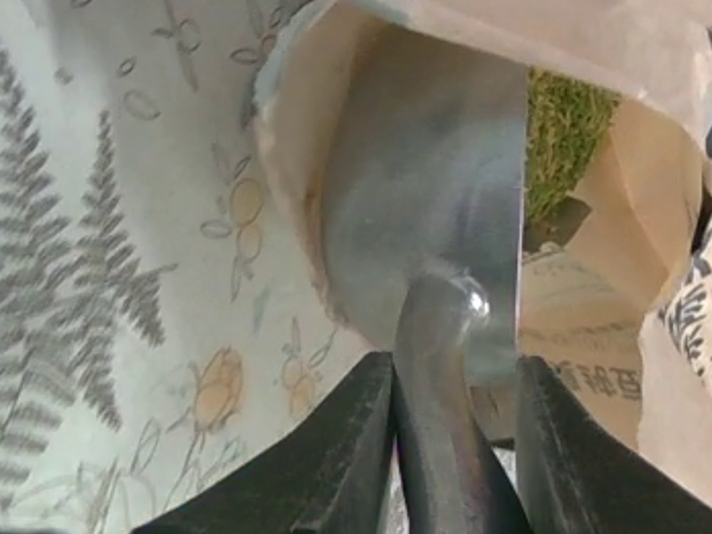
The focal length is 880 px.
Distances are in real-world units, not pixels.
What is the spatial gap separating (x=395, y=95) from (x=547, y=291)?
54mm

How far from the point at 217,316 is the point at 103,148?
0.170 ft

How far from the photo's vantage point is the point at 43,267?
0.528ft

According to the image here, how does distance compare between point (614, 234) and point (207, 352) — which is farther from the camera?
point (207, 352)

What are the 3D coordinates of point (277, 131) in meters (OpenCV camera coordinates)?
(-0.014, -0.024, 0.161)

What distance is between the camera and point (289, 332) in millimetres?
234

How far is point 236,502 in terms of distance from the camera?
8.6 cm

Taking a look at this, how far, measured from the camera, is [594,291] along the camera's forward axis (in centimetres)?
18.0

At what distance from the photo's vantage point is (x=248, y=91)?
209 mm

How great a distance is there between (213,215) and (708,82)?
110 mm

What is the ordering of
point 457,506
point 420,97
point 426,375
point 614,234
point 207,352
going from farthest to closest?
1. point 207,352
2. point 614,234
3. point 420,97
4. point 426,375
5. point 457,506

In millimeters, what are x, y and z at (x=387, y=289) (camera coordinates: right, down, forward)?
(6, 4, 158)

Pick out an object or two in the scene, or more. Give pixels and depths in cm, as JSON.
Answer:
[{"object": "grey scoop", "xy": [416, 199], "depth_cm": 15.3}]

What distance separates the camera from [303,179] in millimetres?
166

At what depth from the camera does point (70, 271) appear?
16.6 cm

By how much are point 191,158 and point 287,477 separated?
0.114 meters

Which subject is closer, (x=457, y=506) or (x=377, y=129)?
(x=457, y=506)

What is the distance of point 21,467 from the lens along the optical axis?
16.0cm
